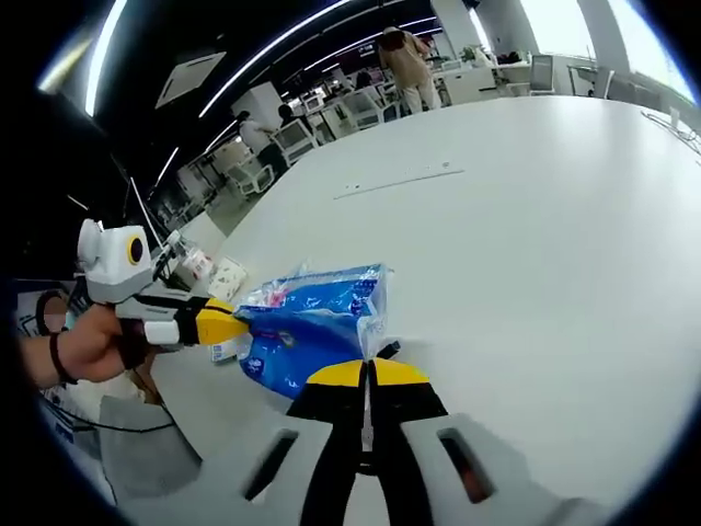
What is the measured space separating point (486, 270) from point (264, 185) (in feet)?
10.424

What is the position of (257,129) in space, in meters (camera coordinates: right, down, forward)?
(-1.567, -1.922, 2.862)

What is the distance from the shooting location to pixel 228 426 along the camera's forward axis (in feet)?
0.662

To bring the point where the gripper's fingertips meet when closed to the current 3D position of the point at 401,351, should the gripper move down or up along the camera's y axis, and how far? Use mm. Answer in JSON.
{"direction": "down", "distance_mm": 34}

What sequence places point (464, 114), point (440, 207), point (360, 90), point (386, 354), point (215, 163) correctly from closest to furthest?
point (386, 354) < point (440, 207) < point (464, 114) < point (360, 90) < point (215, 163)

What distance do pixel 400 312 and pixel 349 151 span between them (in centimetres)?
68.2

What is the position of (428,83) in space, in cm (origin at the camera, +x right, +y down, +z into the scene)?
(74.2, -190.7, 194.1)

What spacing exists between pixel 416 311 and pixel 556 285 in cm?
15.2

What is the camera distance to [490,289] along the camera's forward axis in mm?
203

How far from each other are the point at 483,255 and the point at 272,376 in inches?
9.48

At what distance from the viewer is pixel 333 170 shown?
0.668 m

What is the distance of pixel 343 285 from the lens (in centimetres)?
16.1

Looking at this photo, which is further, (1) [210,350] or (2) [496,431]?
(1) [210,350]

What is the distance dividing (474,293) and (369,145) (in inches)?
25.84

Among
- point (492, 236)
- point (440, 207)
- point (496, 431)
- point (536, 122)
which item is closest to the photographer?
point (496, 431)

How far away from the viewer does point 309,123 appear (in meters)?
2.694

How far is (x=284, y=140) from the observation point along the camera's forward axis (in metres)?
2.634

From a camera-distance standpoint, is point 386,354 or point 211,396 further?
point 211,396

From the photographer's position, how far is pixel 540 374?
126mm

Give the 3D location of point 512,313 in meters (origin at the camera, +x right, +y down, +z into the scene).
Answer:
(0.139, 0.053, 0.176)

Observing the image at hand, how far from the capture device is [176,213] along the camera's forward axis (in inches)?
161.62

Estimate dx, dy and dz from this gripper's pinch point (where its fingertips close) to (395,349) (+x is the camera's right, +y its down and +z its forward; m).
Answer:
(0.019, 0.026, 0.062)

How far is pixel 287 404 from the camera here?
0.205 metres

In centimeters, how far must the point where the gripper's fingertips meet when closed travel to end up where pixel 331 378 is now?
4.7

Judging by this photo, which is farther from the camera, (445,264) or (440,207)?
(440,207)

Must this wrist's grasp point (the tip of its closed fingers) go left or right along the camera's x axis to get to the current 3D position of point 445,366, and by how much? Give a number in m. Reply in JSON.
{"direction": "right", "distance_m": 0.061}

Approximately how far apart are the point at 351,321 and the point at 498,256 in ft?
0.616
